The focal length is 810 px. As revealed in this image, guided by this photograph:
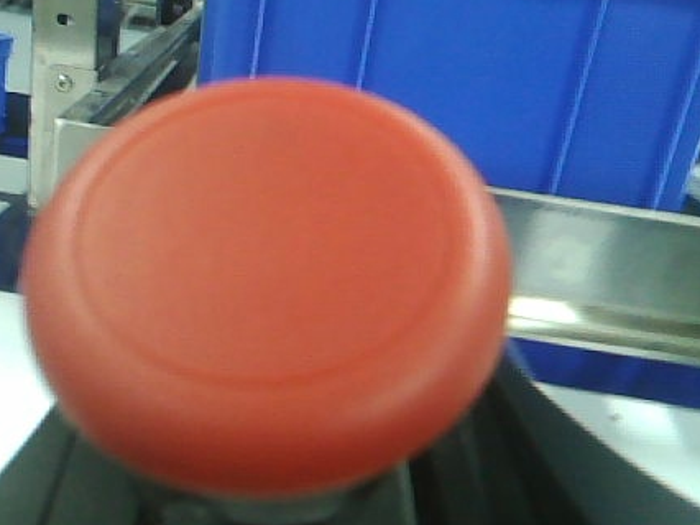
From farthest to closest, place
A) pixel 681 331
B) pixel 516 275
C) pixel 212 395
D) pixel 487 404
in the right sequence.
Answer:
pixel 681 331
pixel 516 275
pixel 487 404
pixel 212 395

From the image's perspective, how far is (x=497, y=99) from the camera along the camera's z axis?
51.5 cm

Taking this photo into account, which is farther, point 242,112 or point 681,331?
point 681,331

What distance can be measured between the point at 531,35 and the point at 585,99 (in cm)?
5.4

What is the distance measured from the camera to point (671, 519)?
0.08 m

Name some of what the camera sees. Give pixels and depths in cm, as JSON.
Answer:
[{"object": "red button", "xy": [267, 285], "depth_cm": 7.3}]

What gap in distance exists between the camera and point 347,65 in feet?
1.64

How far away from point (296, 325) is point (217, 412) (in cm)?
1.0

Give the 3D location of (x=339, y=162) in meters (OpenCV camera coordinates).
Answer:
(-0.001, -0.010, 0.081)

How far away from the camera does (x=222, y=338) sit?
70 mm

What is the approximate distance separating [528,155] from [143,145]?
0.47 meters

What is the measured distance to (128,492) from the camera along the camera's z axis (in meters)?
0.09

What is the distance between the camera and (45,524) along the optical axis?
81 millimetres

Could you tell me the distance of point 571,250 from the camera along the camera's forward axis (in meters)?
0.54

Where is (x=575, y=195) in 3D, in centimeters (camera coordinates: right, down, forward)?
(14.6, -4.4, 54.2)

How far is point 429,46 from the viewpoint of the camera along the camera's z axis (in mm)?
498

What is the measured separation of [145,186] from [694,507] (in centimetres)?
6.0

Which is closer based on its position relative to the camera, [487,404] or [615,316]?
[487,404]
